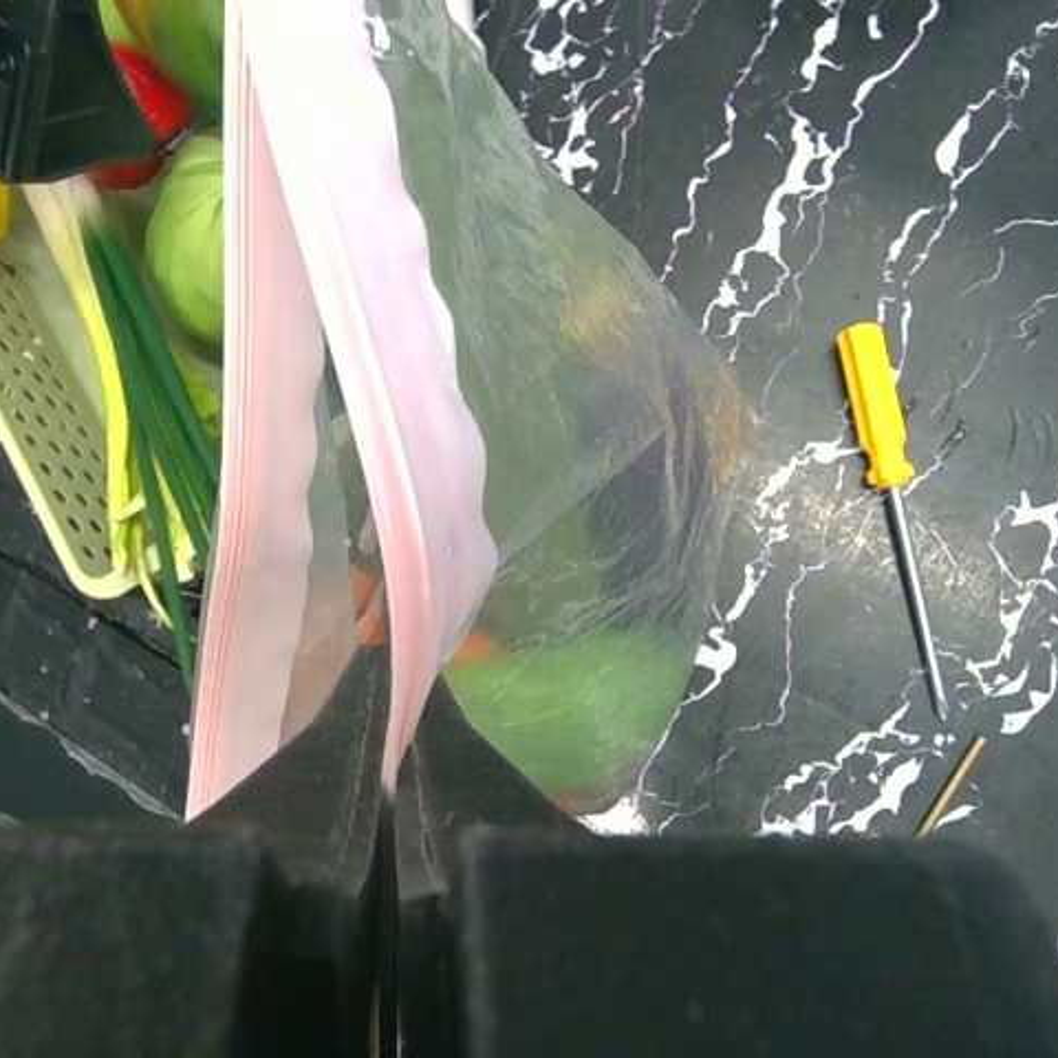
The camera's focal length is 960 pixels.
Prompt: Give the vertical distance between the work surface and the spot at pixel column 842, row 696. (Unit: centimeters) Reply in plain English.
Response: Relative to the work surface, the height of the spot at pixel column 842, row 696 is 0.0 centimetres.

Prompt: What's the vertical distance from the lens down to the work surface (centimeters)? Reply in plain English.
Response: The lens's height over the work surface is 43.5 centimetres.

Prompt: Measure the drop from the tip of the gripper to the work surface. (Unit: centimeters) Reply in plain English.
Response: The fingertips are 29.3 centimetres off the work surface.

